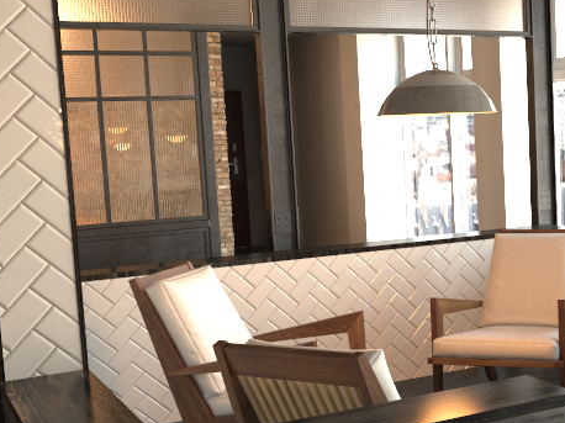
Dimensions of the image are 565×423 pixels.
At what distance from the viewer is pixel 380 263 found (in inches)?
238

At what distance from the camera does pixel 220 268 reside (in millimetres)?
5754

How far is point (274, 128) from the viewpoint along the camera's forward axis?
6.61 meters

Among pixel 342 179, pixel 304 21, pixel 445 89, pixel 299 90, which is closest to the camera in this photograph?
pixel 445 89

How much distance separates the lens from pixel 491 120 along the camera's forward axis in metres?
8.18

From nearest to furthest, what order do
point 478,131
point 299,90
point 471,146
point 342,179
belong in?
1. point 478,131
2. point 471,146
3. point 342,179
4. point 299,90

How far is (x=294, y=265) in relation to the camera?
5.89 m

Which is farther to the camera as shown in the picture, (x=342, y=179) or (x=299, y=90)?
(x=299, y=90)

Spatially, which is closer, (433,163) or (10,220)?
(10,220)

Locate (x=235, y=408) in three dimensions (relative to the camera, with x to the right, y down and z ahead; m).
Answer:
(-0.13, 0.59, 3.18)

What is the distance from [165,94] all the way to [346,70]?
380 cm

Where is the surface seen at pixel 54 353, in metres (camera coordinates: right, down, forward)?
(-0.63, 0.42, 3.24)

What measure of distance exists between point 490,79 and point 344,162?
400 centimetres

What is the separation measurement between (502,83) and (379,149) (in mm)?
2846

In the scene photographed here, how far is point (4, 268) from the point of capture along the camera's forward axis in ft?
10.4

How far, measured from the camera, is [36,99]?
10.5 feet

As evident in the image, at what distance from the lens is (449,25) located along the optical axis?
6968mm

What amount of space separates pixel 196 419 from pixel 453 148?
5.66 meters

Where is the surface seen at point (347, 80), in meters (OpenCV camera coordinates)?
(0.69, -1.36, 10.91)

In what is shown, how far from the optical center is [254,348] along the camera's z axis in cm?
303

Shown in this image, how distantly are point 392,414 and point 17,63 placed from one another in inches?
59.5

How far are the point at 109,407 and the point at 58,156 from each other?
2.67 feet

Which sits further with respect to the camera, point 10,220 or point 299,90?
point 299,90
